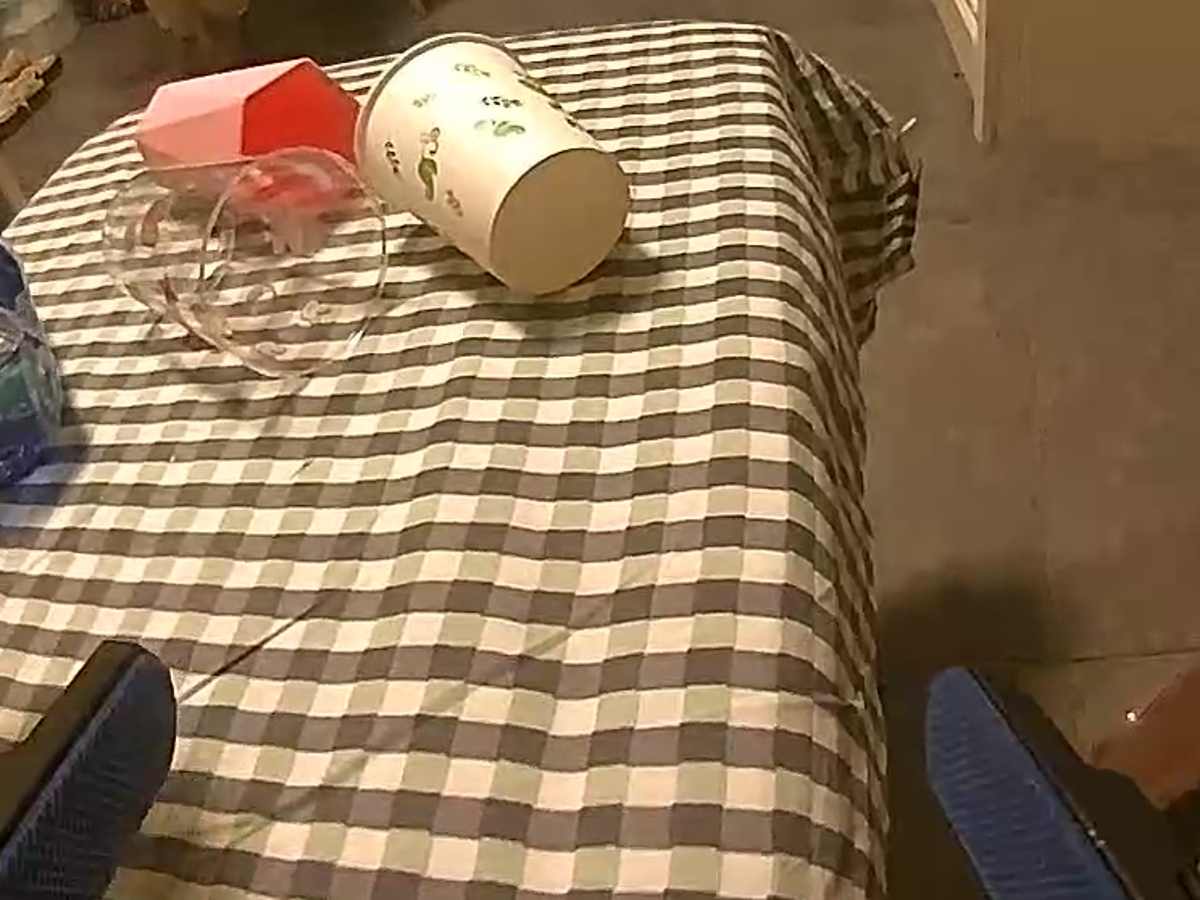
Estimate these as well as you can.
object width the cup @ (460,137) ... 6 centimeters.
